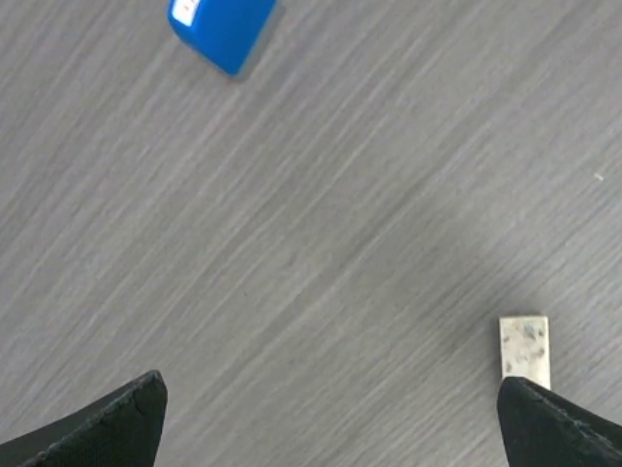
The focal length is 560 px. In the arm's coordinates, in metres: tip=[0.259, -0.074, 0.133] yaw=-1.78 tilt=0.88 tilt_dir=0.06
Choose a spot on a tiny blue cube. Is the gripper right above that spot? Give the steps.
Tiny blue cube: at (217, 13)
Where the gripper would land: (414, 345)
Error right in the image ≈ -0.078 m
Error up in the image ≈ 0.145 m
Image right, in the arm's axes = (cos(yaw), sin(yaw)) = (cos(-1.78), sin(-1.78)) = (-0.208, -0.978)
Image up, in the arm's axes = (-sin(yaw), cos(yaw)) = (0.978, -0.208)
Move = error right × image right + error up × image up = -0.078 × (-0.208, -0.978) + 0.145 × (0.978, -0.208) = (0.158, 0.046) m
New position = tip + move = (0.259, -0.074) + (0.158, 0.046) = (0.417, -0.028) m
Length of the move = √(0.158² + 0.046²) = 0.165 m
Lined up (within 0.02 m)? 0.165 ≥ 0.02, so no
